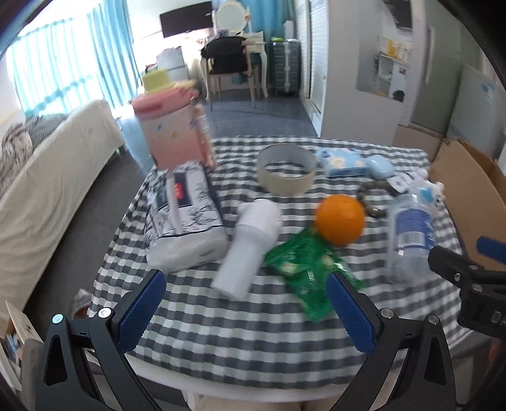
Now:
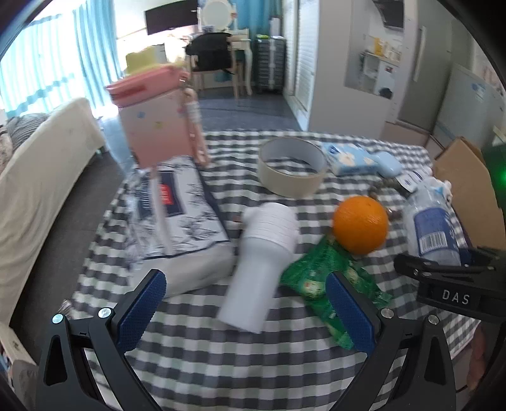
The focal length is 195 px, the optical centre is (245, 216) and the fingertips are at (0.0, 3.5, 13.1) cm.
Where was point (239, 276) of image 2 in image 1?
[230, 255]
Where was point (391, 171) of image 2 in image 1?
[383, 173]
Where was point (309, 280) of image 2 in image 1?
[287, 262]
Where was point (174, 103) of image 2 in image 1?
[186, 117]
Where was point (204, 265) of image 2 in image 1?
[203, 243]
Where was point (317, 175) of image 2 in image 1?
[306, 177]
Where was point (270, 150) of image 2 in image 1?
[267, 155]
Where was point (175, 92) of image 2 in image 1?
[187, 107]
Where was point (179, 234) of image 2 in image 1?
[186, 220]
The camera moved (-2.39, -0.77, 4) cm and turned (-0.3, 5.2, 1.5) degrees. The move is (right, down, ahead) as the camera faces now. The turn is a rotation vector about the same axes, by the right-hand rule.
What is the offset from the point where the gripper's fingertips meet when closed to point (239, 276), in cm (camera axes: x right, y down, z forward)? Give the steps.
Same point in image 1: (230, 255)
Lens distortion: small
Corrected for the turn = (230, 255) rotated by (0.3, -5.2, -1.5) degrees = (213, 255)
Parallax in x = 213 - 239 = -26 px
Pixels from centre = 213 - 245 = -32 px
Depth = (focal length × move right - pixels from centre × move ahead) / parallax = (195 × (-2.39) - (-32) × 4) / (-26) = (-466.05 - (-128)) / (-26) = -338.05 / (-26) = 13.0 cm
Right of the camera = (x - centre x) × depth / focal length = (239 - 245) × 13.0 / 195 = -0.4 cm
Down from the camera = (y - centre y) × depth / focal length = (276 - 216) × 13.0 / 195 = 4.0 cm
Offset = (right, down, depth) - fingertips = (-0.4, 4.0, 13.0) - (0.0, 3.5, 13.1) = (-0.4, 0.5, -0.1) cm
Between the fingers? yes
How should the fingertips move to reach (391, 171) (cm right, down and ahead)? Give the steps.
Same point in image 1: (383, 173)
Lens distortion: too large to triangulate
Estimated depth ≈ 21.4 cm
Right of the camera ≈ 20.6 cm
Down from the camera ≈ -6.4 cm
Offset = (right, down, depth) - fingertips = (20.6, -6.4, 21.4) - (0.0, 3.5, 13.1) = (20.6, -9.9, 8.3) cm
Between the fingers? no
